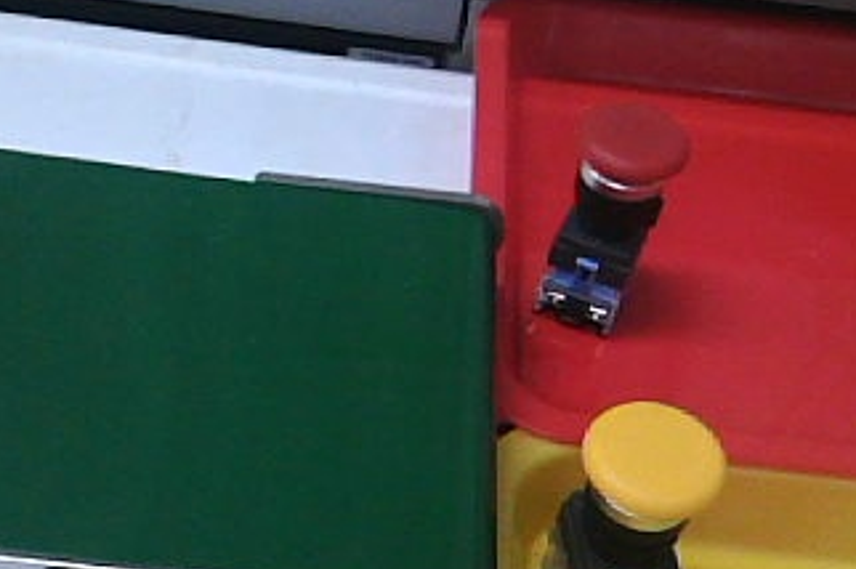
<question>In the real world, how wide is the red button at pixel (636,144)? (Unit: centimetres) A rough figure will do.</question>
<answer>Around 4 cm across.</answer>
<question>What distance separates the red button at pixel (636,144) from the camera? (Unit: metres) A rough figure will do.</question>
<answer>Its depth is about 0.43 m.</answer>
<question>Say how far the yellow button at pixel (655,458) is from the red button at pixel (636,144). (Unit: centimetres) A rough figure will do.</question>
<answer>About 13 cm.</answer>
